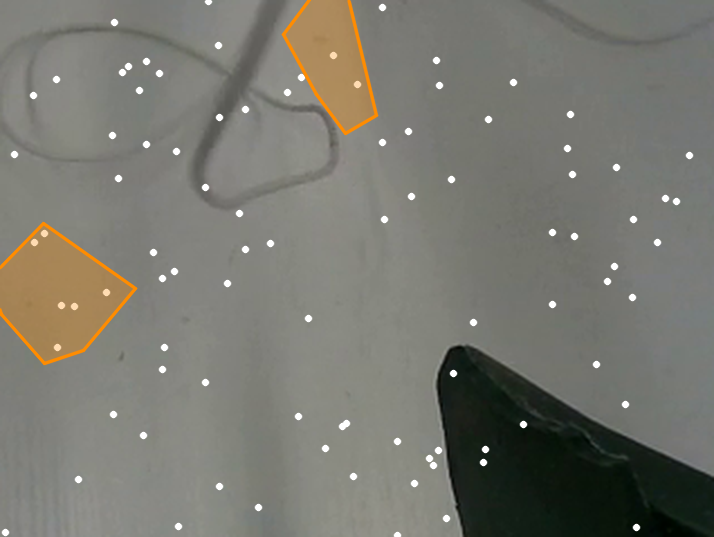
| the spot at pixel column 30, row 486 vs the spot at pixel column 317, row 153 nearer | the spot at pixel column 30, row 486 |
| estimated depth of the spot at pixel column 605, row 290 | 0.379 m |
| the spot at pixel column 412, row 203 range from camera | 0.383 m |
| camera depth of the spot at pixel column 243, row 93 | 0.393 m |
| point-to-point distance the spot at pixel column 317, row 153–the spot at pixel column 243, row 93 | 0.045 m |
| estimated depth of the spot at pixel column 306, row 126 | 0.390 m |
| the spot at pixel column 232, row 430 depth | 0.344 m |
